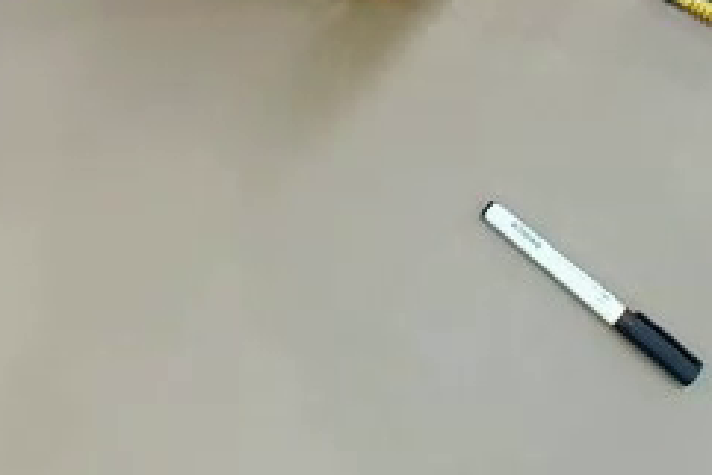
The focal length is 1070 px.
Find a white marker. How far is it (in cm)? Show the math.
Pixel: (680, 364)
Endpoints: (488, 204), (695, 376)
Size in pixels = √((695 − 488)² + (376 − 204)²) = 269 px
Actual size ≈ 13.6 cm
Depth = focal length × actual size / size in pixels = 1070 × 13.6 / 269 = 54.1 cm
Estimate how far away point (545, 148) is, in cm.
55.3
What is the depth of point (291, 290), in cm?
52.8
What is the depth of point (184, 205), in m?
0.536
